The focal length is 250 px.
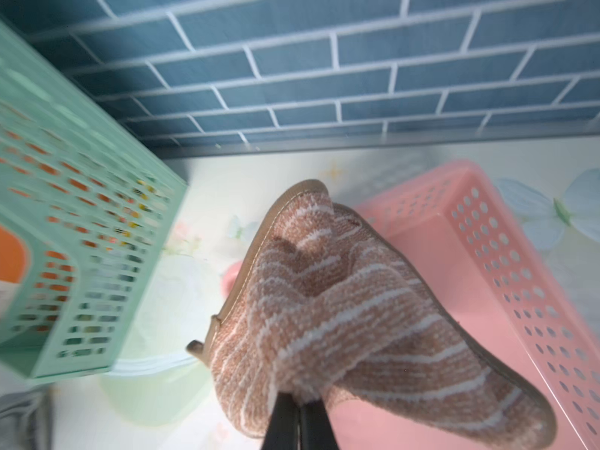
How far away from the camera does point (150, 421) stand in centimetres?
28.7

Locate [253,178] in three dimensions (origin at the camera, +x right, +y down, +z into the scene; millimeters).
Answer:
(-69, -63, 376)

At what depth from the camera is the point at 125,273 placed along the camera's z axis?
1.013 ft

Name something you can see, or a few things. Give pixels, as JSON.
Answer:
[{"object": "brown striped dishcloth", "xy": [338, 312]}]

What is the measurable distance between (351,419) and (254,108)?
36.4 centimetres

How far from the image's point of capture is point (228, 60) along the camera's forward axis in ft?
0.94

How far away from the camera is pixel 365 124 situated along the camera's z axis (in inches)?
13.98

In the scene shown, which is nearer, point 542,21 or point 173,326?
point 542,21

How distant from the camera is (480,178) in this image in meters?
0.23

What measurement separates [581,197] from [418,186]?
211mm

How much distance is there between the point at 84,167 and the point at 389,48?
1.067 ft

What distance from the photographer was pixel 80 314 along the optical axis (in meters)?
0.27

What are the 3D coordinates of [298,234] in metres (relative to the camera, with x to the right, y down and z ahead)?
(-0.001, 0.005, 0.142)

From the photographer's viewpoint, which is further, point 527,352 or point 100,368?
point 100,368

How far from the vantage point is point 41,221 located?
219mm

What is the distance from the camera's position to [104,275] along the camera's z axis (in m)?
0.28

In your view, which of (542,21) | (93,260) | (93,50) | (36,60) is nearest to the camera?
(36,60)

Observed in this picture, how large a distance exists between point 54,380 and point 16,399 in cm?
15.0
